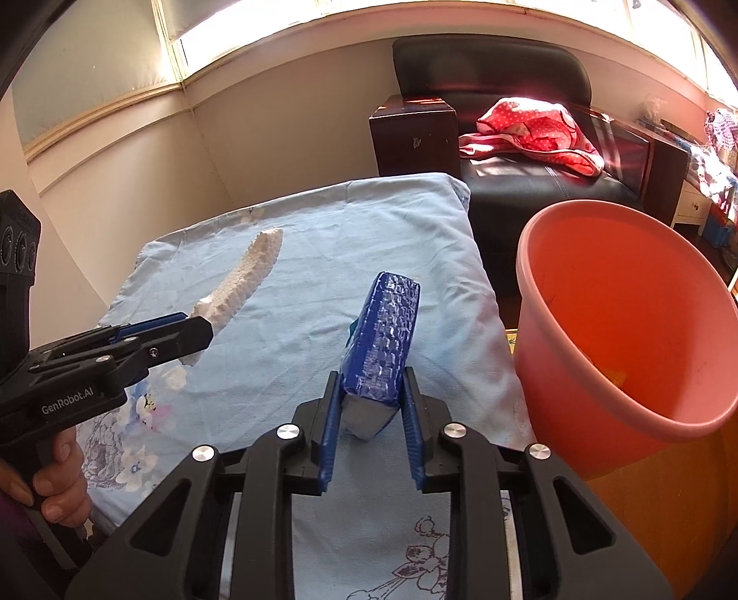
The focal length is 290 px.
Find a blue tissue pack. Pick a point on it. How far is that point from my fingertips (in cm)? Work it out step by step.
Where the fingertips would meet: at (372, 382), depth ≈ 12.9 cm
Blue tissue pack: at (377, 349), depth ≈ 11.8 cm
Ahead = object depth - fingertip depth = 11.8 - 12.9 = -1.1 cm
Right of the fingertips ≈ 0.2 cm
Down from the fingertips ≈ -1.8 cm
Straight-line distance = √(ahead² + right² + down²) = √((-1.1)² + 0.2² + (-1.8)²) = 2.1 cm
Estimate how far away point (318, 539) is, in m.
0.104
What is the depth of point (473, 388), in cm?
13.9
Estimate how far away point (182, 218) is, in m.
1.051
